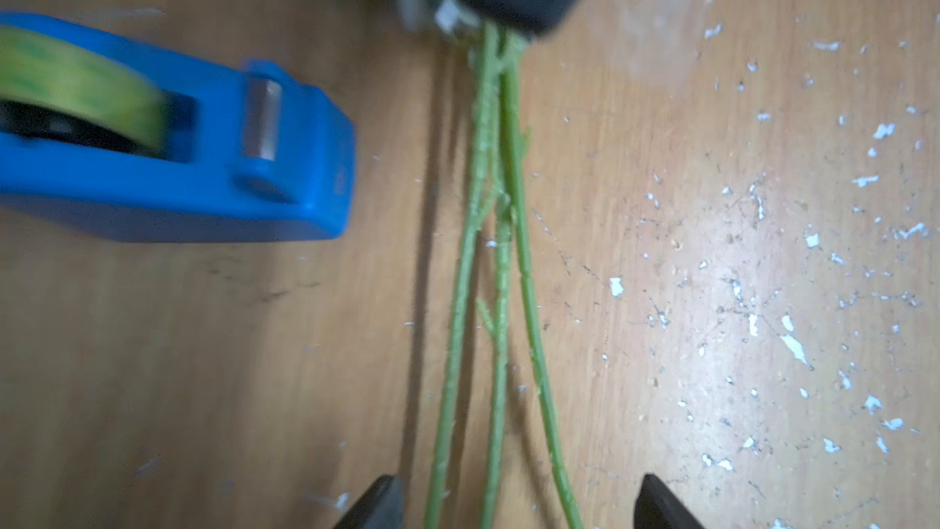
sensor-to-stem near 511,140 distance	0.155 meters.
fingertips to the blue tape dispenser	0.119 meters to the left, 0.077 meters up, 0.062 meters forward.
the stem near 511,140 vertical displacement from gripper boresight, wrist camera	0.075 meters up.
